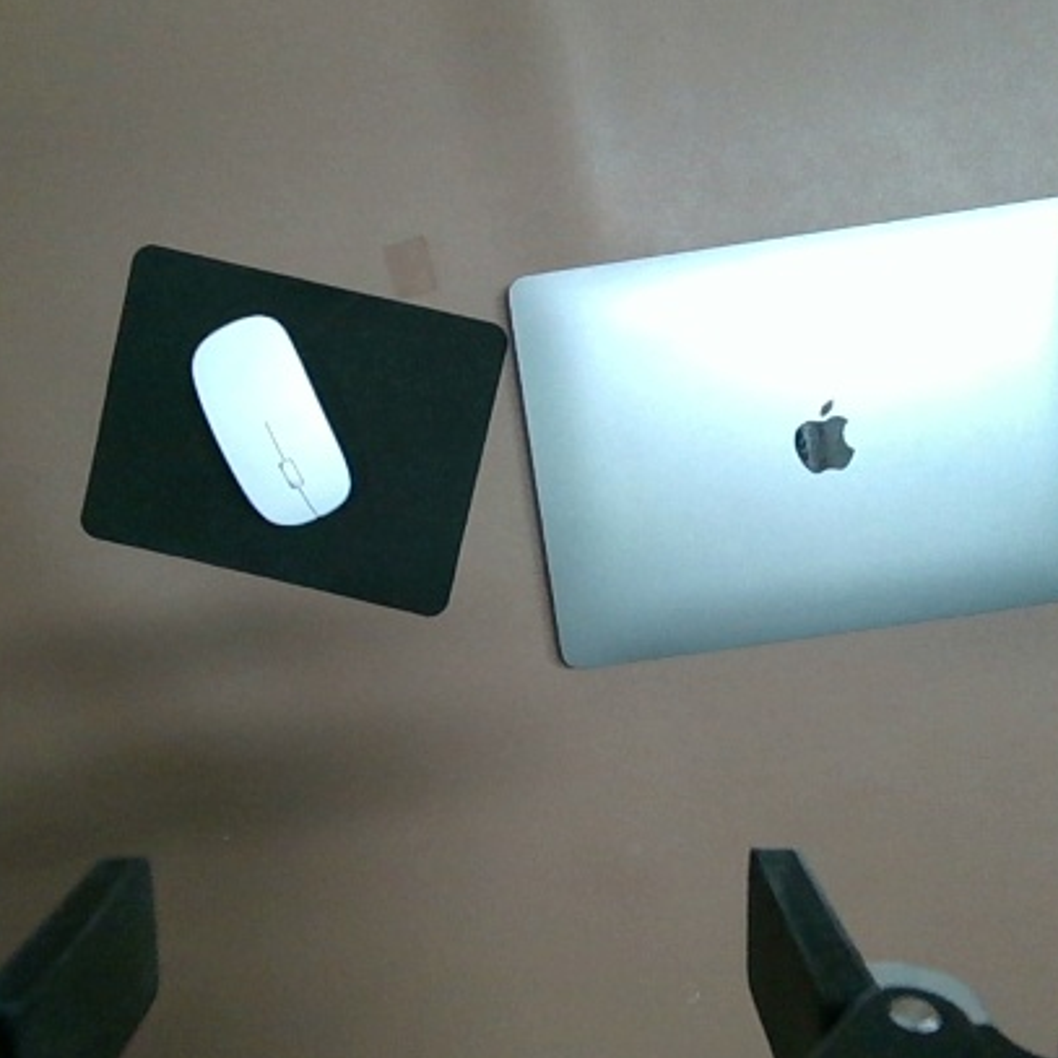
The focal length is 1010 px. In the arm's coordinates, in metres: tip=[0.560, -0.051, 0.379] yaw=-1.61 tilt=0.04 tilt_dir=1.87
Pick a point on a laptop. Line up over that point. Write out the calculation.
Laptop: at (799, 438)
Spot straight below the gripper: (530, 537)
Offset right in the image ≈ 0.142 m
Offset up in the image ≈ 0.052 m
Image right, in the arm's axes = (cos(yaw), sin(yaw)) = (cos(-1.61), sin(-1.61)) = (-0.039, -0.999)
Image up, in the arm's axes = (-sin(yaw), cos(yaw)) = (0.999, -0.039)
Move = offset right × image right + offset up × image up = 0.142 × (-0.039, -0.999) + 0.052 × (0.999, -0.039) = (0.046, -0.144) m
Goal = tip + move = (0.560, -0.051) + (0.046, -0.144) = (0.606, -0.195) m
Distance to move = √(0.046² + (-0.144)²) = 0.151 m
Lined up already (within 0.02 m)? 0.151 ≥ 0.02, so no
